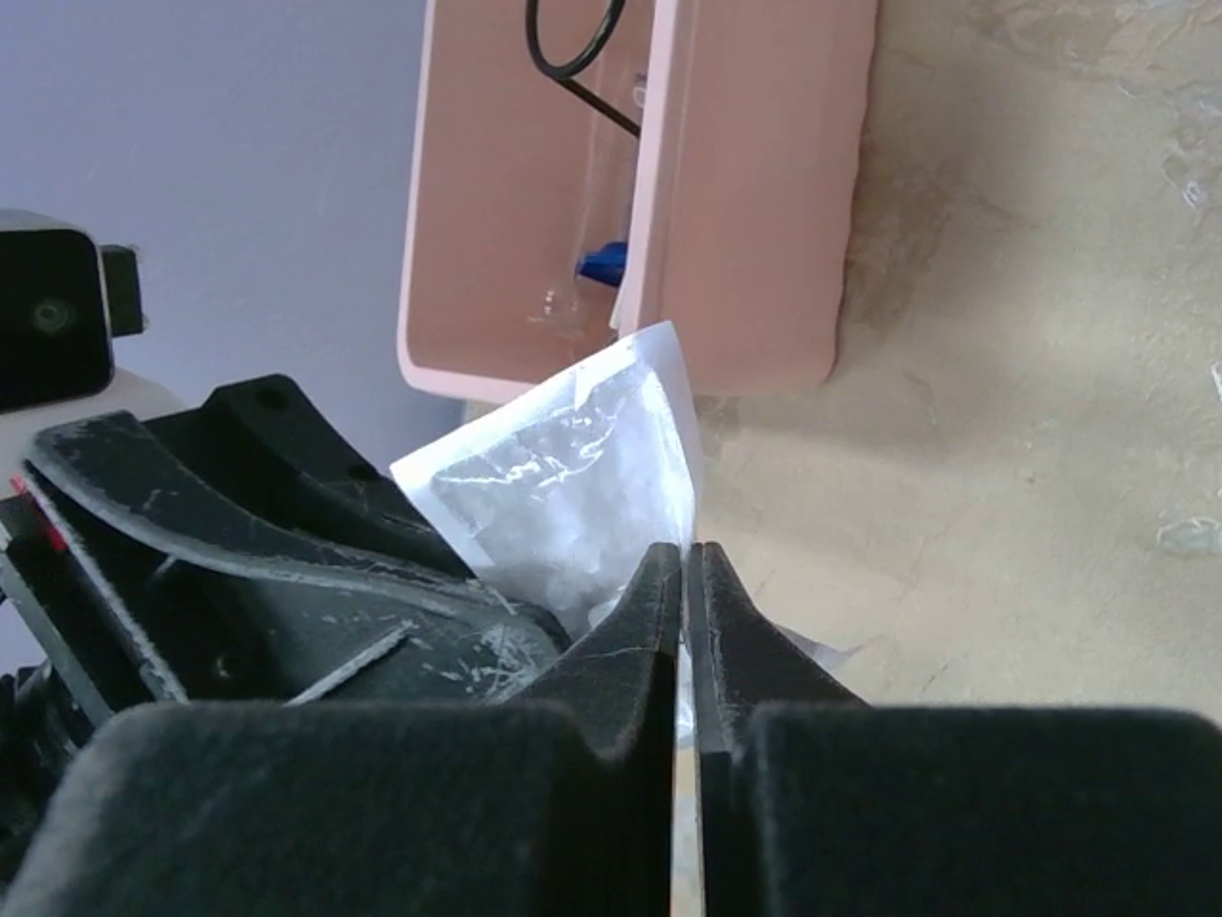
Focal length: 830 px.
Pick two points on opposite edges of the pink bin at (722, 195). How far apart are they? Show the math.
Physical size ≈ 22.8 cm
Edge pixels: (411, 201), (850, 201)
Size in pixels = 850 − 411 = 439 px
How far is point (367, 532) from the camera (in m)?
0.182
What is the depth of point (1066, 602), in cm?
32.4
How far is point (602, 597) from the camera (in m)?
0.154
